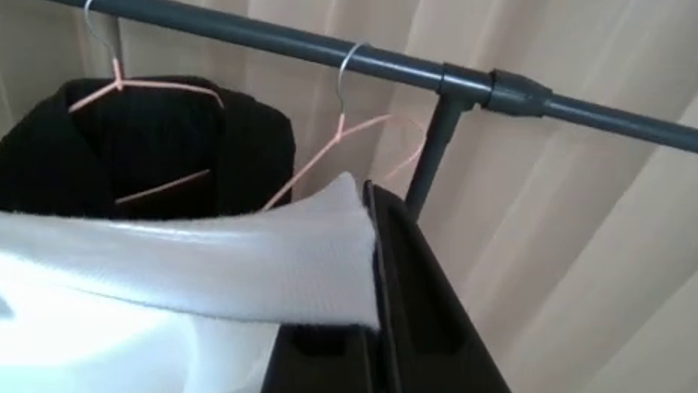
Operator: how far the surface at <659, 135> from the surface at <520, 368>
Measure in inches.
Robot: Just about 31.3 in.
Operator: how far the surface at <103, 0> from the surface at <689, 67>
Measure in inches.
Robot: Just about 26.3 in.
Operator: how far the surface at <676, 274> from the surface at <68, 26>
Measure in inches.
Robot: Just about 41.3 in.
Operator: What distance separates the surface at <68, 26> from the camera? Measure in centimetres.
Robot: Approximately 71.5 cm.
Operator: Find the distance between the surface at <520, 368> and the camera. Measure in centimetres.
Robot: It's 106.7 cm away.
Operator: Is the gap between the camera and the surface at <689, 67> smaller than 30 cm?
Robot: No
